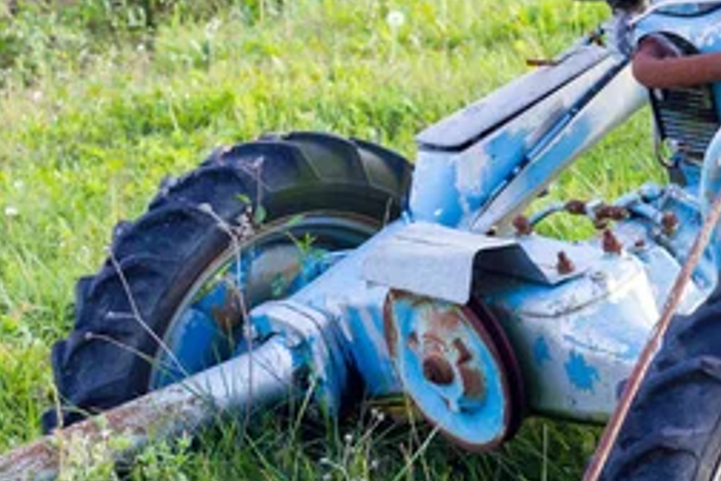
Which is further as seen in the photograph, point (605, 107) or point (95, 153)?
point (95, 153)

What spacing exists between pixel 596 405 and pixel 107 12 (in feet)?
31.2

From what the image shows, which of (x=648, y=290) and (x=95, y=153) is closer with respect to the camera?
(x=648, y=290)

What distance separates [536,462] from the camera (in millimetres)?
6855

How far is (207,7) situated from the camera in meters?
15.5

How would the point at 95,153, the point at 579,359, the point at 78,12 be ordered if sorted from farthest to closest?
the point at 78,12 → the point at 95,153 → the point at 579,359

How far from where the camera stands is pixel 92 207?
1060 centimetres

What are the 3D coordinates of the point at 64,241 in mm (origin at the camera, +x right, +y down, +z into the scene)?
(-751, 4, 9876)

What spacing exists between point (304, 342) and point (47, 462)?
1.92ft

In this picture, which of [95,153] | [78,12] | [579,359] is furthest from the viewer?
[78,12]

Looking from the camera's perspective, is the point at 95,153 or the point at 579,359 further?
the point at 95,153

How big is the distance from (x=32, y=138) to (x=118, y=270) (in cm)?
555

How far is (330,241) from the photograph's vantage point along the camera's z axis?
24.6ft

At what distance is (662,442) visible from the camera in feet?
16.4

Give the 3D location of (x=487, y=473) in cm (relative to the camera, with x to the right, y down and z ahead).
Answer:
(22, 41, 682)

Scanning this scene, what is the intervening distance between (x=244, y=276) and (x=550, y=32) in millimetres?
5732

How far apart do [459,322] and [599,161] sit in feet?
14.5

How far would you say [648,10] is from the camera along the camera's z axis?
6.82 metres

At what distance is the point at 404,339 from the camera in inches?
244

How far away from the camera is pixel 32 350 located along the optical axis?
845 centimetres

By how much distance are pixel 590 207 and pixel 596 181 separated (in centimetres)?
346

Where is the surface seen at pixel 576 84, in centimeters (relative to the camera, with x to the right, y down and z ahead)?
(38, -28, 689)

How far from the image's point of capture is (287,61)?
12.9 meters
